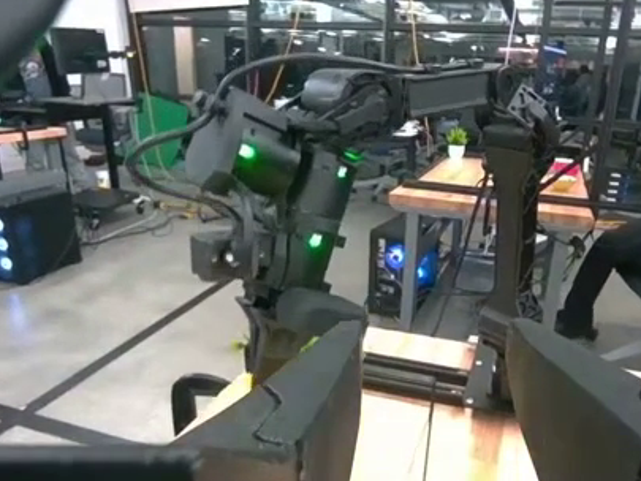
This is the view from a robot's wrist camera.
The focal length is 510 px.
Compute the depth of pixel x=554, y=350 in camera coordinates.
approx. 8.3 cm
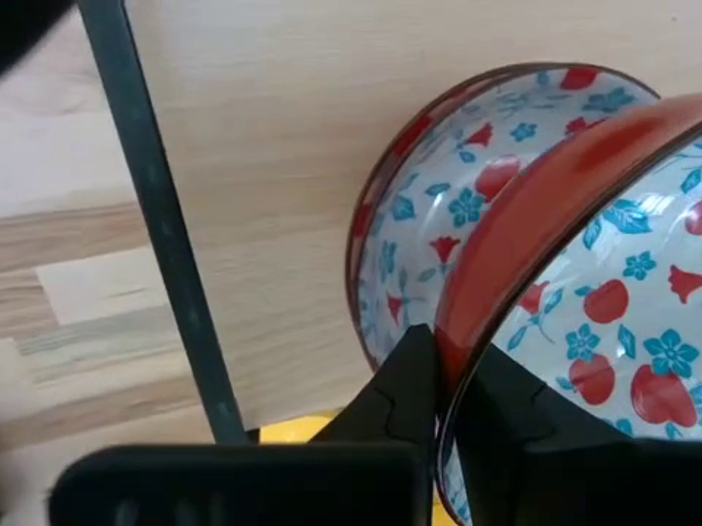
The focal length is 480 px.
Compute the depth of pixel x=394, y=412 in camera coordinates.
approx. 6.5 cm
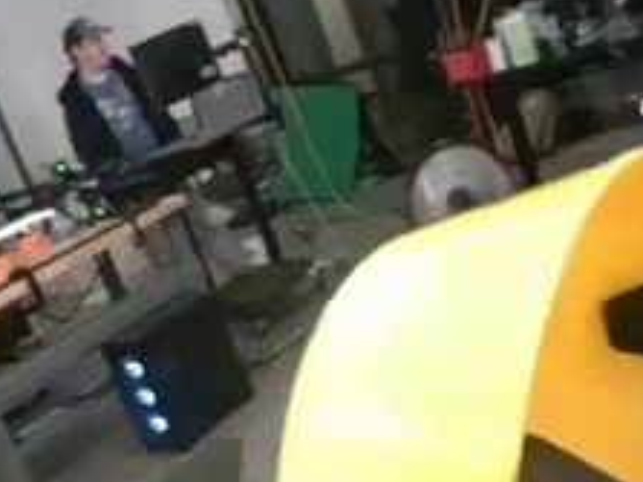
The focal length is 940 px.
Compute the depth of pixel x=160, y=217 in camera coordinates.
approx. 367.6 cm
